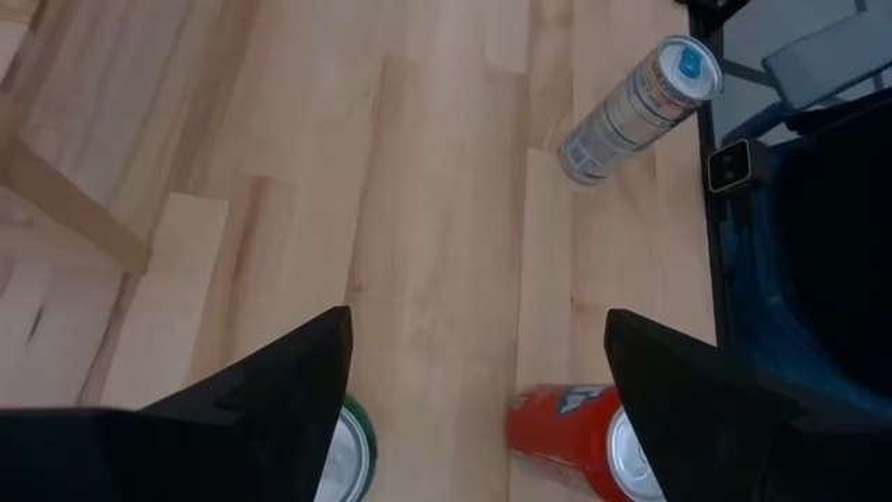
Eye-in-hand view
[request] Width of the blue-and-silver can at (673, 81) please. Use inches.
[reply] about 1.9 in
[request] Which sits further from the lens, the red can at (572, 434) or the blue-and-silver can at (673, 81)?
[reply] the blue-and-silver can
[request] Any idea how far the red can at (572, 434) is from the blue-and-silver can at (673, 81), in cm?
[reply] about 23.4 cm
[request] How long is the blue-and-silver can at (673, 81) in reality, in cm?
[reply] about 13.8 cm
